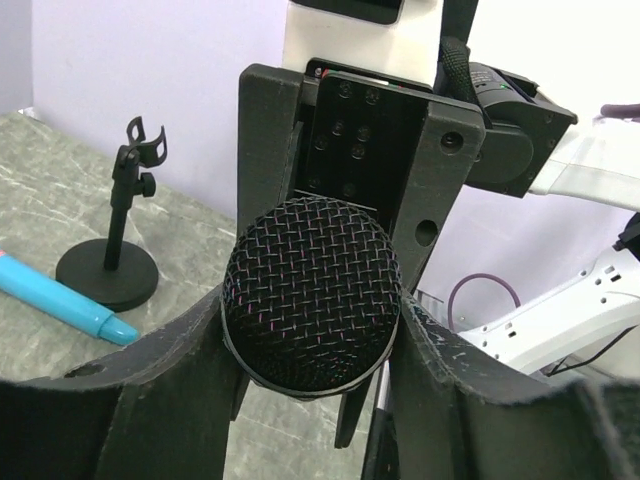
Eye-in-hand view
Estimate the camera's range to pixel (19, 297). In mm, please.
474 millimetres
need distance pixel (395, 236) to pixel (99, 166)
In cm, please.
67.7 centimetres
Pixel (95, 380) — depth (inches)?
2.7 inches
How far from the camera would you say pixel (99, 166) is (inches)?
27.7 inches
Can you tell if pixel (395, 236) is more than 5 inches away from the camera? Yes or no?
yes
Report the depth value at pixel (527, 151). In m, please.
0.235 metres
